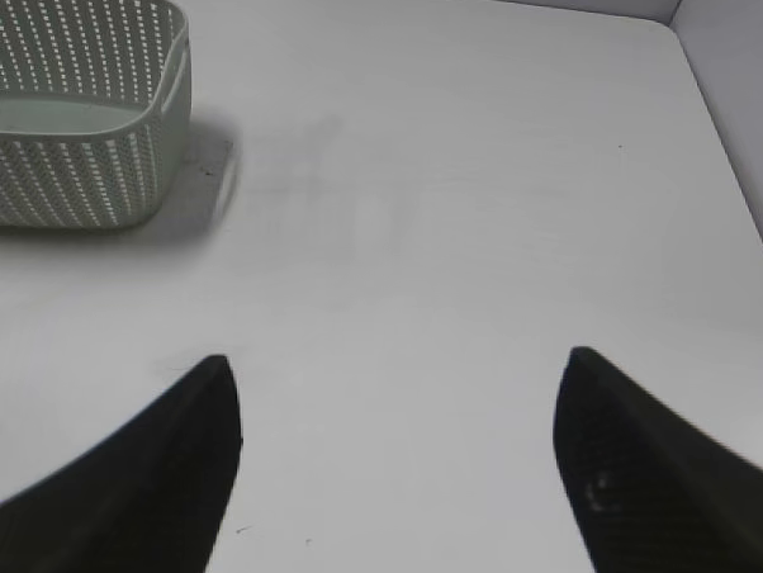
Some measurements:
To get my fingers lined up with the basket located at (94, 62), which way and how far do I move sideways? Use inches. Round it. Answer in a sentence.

I need to move sideways to line up with the basket located at (94, 62), and the move is 8 inches to the left.

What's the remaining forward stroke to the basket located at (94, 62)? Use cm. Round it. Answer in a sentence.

For the fingertips to be even with the basket located at (94, 62), the arm must advance 37 centimetres.

